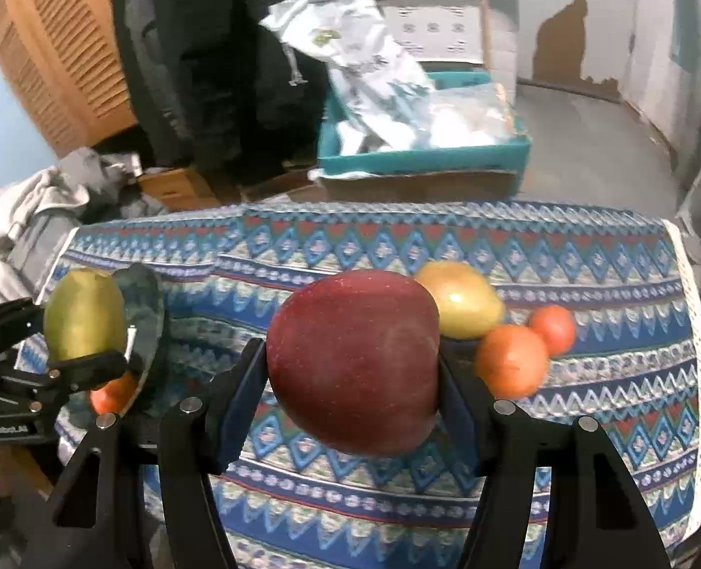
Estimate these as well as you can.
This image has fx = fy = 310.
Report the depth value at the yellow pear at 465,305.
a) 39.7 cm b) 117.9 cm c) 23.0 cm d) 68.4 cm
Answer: c
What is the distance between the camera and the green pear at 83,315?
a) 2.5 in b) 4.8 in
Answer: b
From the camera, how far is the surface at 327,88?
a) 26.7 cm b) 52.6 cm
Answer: b
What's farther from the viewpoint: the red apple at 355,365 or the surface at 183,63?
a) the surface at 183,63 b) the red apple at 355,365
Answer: a
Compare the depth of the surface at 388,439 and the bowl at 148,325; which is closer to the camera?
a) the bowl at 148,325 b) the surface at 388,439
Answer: b
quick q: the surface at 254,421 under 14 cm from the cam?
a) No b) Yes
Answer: a
